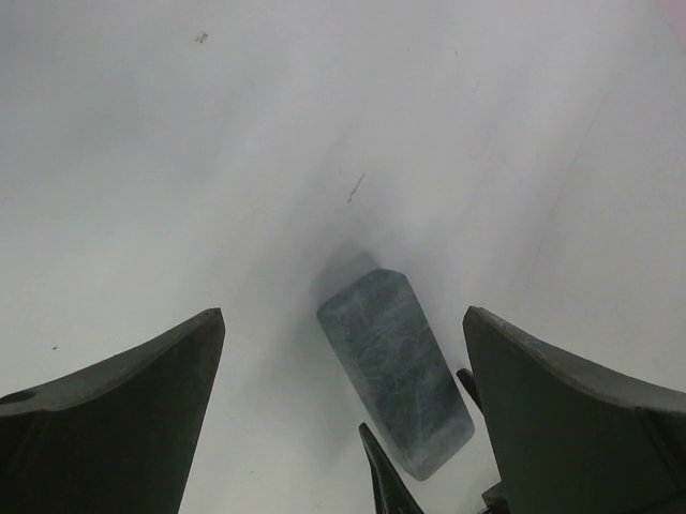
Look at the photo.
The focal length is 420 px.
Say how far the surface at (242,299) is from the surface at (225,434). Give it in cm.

9.2 cm

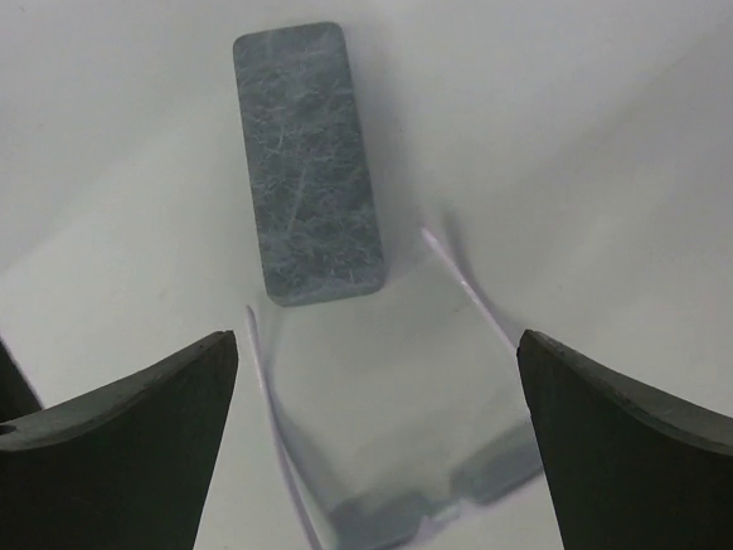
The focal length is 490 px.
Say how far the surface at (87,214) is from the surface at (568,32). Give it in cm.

32.8 cm

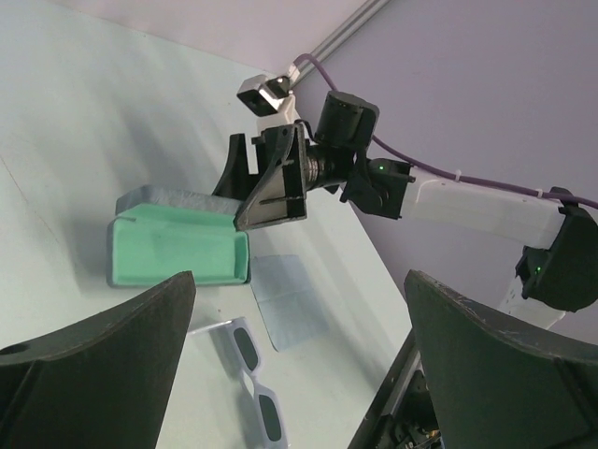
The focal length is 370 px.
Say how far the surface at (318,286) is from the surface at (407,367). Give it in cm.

27.4 cm

